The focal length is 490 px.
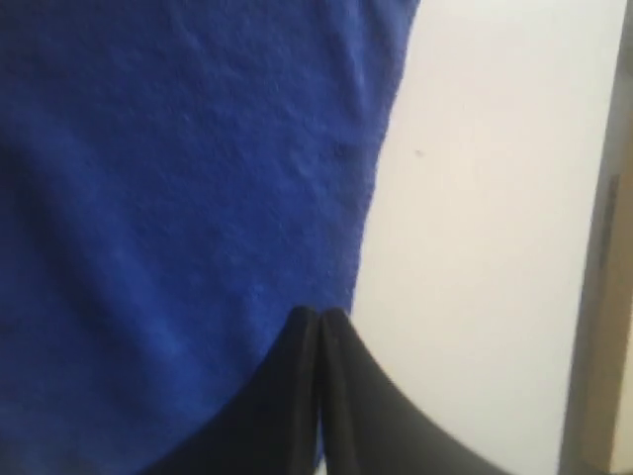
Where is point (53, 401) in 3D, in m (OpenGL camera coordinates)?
(-0.102, -0.071, -0.191)

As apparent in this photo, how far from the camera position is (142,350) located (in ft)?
0.65

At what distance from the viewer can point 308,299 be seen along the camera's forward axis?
0.23 metres

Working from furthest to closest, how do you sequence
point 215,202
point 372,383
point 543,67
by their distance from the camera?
1. point 543,67
2. point 215,202
3. point 372,383

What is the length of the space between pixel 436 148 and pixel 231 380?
0.493 ft

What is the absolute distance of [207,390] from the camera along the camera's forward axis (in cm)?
21.5

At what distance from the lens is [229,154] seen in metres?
0.21

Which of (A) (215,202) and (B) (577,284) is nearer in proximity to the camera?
(A) (215,202)

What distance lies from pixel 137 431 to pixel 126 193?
0.10 m

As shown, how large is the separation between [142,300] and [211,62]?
0.328 ft

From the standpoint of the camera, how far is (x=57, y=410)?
0.19m

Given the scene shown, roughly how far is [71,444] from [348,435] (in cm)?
17.6

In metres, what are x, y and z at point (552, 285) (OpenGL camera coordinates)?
(0.140, -0.040, -0.291)

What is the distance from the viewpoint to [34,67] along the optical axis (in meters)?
0.18

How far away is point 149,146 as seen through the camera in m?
0.20

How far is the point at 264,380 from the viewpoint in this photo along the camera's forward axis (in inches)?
3.26

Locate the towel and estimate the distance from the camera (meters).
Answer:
(179,178), 0.201 meters
